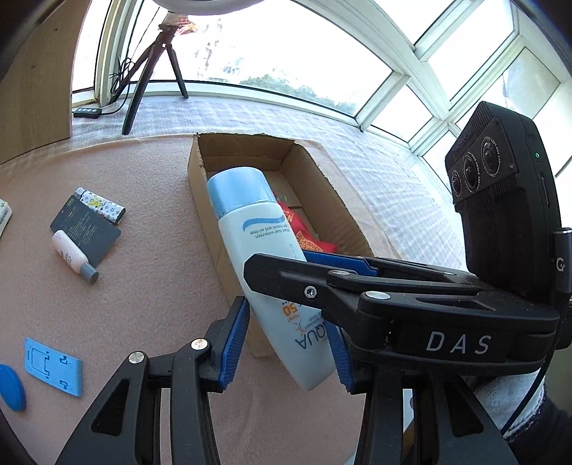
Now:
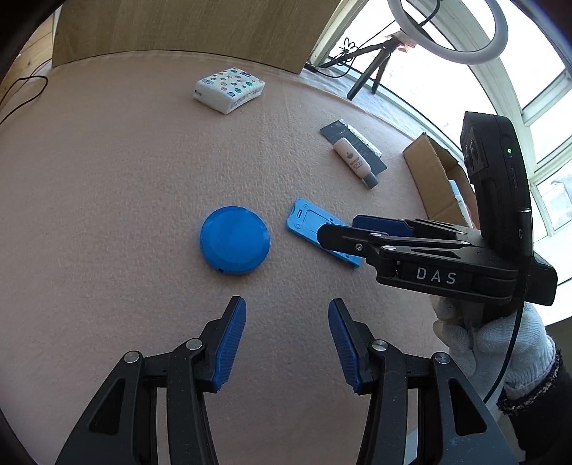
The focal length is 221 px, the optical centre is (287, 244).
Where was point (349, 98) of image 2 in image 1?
[123, 134]
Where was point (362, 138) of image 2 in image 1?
[98, 202]
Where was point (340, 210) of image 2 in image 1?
[58, 334]
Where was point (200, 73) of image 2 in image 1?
out of view
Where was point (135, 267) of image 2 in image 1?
out of view
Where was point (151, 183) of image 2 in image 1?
out of view
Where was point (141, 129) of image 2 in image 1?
out of view
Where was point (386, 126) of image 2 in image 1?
[176, 141]
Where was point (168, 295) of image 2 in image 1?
out of view
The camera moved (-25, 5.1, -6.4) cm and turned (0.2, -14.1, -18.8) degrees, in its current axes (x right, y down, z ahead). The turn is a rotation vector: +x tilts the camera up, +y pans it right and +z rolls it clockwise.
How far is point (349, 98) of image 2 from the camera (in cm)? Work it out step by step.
In image 1: (123, 134)
Lens distortion: too large to triangulate
Depth ~ 36.2 cm
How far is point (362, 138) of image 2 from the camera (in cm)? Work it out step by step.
In image 1: (98, 202)
Lens distortion: too large to triangulate
Depth ~ 28.4 cm
